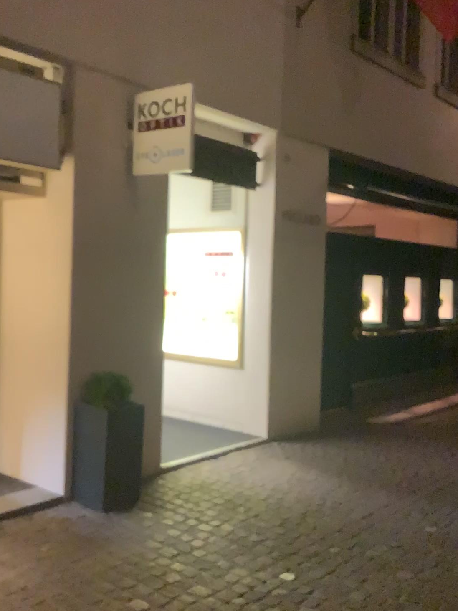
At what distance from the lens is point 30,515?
175 inches

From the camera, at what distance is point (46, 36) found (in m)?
4.46

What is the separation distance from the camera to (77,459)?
4.78 meters

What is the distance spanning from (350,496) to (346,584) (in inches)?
53.6

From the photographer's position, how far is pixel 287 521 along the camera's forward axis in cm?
455

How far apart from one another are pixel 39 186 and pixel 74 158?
12.8 inches

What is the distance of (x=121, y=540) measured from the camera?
4173mm

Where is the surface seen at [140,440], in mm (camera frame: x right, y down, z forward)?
(-655, 991, 4979)

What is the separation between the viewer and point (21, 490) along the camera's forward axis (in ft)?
15.6

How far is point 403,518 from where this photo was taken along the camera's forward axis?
4.66 m

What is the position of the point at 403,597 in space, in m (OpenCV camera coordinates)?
(0.89, 1.49, 3.54)

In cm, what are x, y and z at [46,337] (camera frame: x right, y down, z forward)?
(-134, 23, 491)

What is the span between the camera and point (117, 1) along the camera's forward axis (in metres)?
4.85

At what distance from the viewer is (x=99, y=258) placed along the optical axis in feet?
16.0
